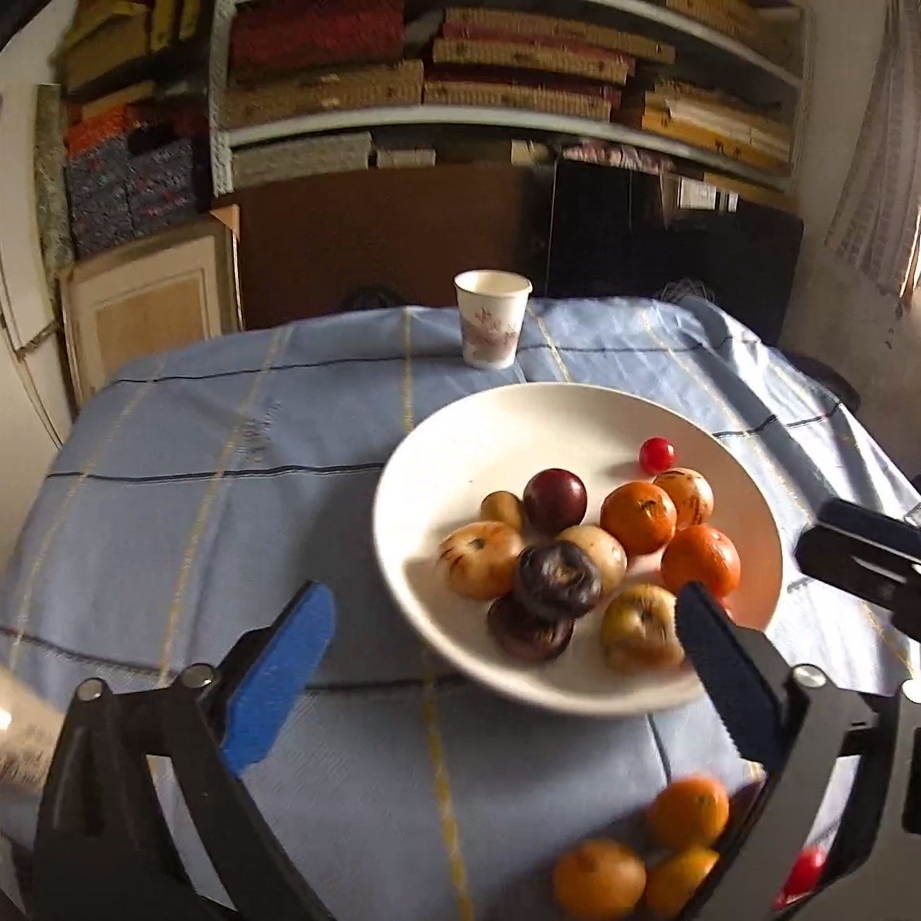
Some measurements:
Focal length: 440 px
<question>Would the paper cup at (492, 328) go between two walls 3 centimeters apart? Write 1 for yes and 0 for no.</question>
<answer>0</answer>
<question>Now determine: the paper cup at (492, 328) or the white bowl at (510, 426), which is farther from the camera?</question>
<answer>My answer is the paper cup.</answer>
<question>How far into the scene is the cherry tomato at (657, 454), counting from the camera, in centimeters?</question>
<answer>It's roughly 30.5 centimeters from the lens.</answer>
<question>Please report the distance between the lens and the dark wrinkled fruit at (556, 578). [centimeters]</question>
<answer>Maybe 19.3 centimeters.</answer>
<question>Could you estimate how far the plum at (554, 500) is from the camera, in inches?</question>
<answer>Its depth is about 9.8 inches.</answer>
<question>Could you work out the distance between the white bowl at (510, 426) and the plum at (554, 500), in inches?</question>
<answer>3.9 inches</answer>
